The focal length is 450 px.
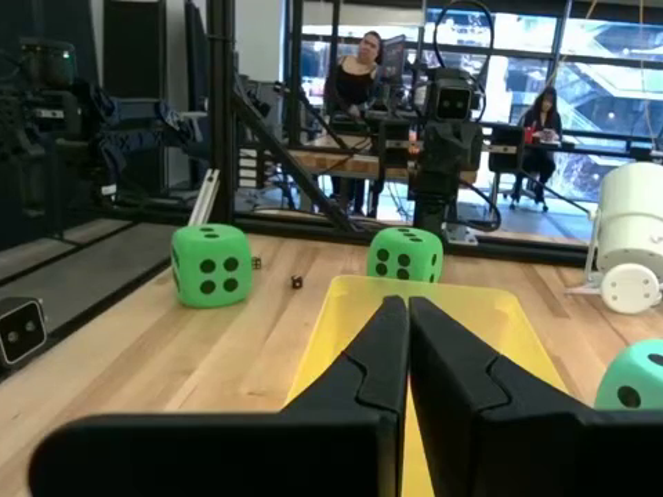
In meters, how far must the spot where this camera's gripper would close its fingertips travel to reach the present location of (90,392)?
0.363

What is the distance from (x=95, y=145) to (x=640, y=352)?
831mm

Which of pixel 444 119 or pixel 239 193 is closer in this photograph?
pixel 444 119

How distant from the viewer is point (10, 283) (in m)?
2.524

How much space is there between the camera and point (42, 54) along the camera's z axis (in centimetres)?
69.3

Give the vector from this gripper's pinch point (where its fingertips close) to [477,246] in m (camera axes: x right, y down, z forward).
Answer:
(0.230, -0.022, 0.645)

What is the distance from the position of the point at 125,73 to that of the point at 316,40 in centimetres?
157.7

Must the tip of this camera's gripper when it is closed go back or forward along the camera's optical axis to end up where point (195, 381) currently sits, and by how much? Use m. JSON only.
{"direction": "forward", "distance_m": 0.293}

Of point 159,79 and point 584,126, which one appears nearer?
point 159,79

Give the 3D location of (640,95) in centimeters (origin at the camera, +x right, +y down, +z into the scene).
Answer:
(295.6, -146.4, 404.6)

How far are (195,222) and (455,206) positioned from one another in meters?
0.448

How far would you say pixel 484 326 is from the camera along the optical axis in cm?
46.1

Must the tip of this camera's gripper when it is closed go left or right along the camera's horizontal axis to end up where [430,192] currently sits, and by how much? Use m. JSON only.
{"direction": "right", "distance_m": 0.143}

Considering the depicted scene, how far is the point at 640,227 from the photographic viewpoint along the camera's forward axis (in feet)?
1.859

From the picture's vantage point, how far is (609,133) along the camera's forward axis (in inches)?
164.59

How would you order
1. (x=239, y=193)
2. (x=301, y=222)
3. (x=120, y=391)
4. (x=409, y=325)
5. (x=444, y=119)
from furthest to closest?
(x=239, y=193)
(x=301, y=222)
(x=444, y=119)
(x=120, y=391)
(x=409, y=325)

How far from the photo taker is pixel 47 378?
39.7 cm

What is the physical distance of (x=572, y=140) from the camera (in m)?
4.242

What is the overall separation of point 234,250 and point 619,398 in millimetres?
401

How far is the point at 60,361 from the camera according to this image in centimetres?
42.3

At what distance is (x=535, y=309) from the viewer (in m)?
0.567

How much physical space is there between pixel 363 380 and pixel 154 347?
1.410 ft

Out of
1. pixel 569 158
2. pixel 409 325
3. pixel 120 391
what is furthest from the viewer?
pixel 569 158

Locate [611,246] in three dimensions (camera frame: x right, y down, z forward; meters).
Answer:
(0.381, -0.003, 0.580)

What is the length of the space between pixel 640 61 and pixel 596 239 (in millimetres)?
4545

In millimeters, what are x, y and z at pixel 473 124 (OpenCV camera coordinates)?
(181, -157, 560)
